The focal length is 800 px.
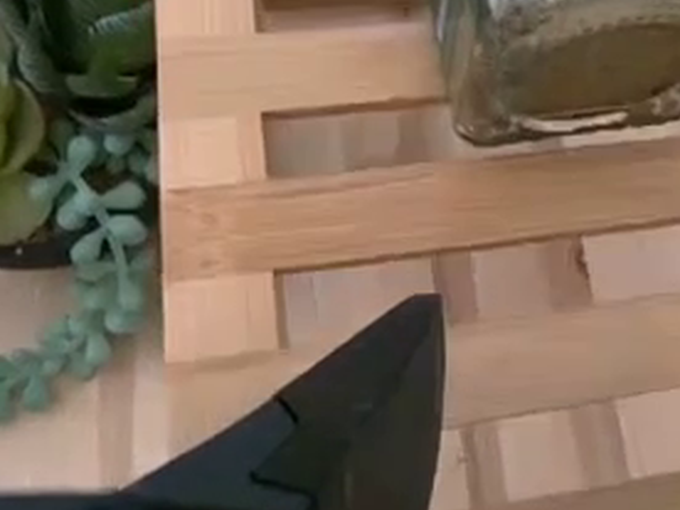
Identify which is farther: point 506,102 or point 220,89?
point 220,89

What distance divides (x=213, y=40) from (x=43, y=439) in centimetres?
18.9

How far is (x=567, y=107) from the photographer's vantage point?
11.0 cm

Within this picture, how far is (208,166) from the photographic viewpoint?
13.0 cm

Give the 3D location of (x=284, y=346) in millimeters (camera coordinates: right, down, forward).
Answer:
(-7, 13, 123)

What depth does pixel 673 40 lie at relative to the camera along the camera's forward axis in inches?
3.87

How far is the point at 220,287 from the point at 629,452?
19.9 cm

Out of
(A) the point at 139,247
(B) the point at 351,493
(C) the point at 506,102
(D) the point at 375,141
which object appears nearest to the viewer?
(B) the point at 351,493

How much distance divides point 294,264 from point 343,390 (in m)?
0.048

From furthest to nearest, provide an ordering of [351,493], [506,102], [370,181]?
[370,181]
[506,102]
[351,493]

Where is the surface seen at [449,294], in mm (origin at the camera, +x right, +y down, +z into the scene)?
(40, 14, 290)

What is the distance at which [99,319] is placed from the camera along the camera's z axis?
10.80 inches

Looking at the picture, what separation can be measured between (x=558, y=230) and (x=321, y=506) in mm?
76

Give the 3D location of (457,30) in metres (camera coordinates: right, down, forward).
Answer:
(0.016, -0.031, 0.108)

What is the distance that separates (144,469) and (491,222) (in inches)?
7.49

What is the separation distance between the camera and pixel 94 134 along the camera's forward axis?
243 mm

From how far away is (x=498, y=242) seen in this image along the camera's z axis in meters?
0.125

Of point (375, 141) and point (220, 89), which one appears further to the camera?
point (375, 141)

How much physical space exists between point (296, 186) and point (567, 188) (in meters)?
0.043

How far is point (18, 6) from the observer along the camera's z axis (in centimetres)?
22.0

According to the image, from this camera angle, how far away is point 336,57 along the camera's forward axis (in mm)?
134

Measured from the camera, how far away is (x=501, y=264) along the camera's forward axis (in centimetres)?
29.2

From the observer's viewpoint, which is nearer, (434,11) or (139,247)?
(434,11)
